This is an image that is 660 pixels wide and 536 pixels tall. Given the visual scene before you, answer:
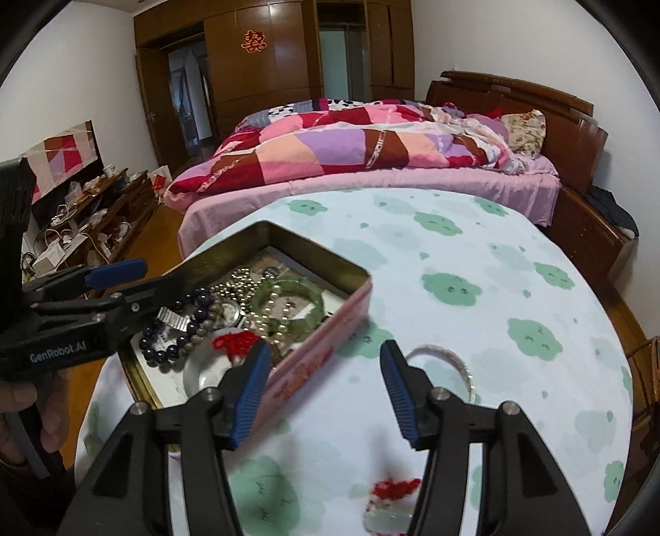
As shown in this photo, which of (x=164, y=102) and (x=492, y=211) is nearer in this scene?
(x=492, y=211)

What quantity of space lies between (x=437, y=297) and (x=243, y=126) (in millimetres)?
1762

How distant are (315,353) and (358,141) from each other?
2.850ft

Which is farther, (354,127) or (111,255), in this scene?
(111,255)

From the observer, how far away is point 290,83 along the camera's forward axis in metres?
2.351

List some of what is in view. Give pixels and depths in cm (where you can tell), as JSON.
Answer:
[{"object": "silver bangle", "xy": [462, 367]}, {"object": "open tin", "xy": [330, 351], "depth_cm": 18.6}, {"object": "red-corded pendant", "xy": [390, 501]}]

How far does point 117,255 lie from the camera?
1.308 m

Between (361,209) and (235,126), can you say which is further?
(235,126)

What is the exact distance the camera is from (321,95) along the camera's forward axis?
2.348 m

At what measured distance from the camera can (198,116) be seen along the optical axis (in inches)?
135.66

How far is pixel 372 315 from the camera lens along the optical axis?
0.222m

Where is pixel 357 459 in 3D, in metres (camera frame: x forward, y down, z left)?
(0.134, 0.116, -0.023)

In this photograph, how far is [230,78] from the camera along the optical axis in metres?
2.139

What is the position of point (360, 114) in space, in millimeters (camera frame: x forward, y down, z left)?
(1000, -794, -180)

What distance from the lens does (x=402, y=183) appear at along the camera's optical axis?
83.1cm

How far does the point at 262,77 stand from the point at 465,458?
3381 mm

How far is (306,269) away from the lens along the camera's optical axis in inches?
10.34

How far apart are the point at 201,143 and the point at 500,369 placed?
190.66 inches
